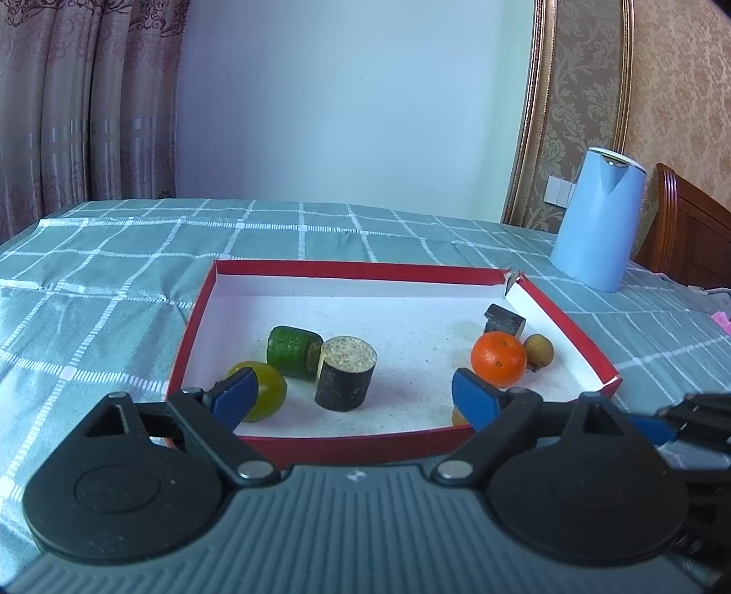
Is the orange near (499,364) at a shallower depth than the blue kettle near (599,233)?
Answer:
Yes
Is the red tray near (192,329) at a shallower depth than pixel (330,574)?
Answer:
No
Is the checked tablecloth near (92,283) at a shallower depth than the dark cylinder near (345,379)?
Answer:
No
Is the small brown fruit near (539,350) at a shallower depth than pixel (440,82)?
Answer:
Yes
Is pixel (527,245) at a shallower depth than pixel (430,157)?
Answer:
Yes
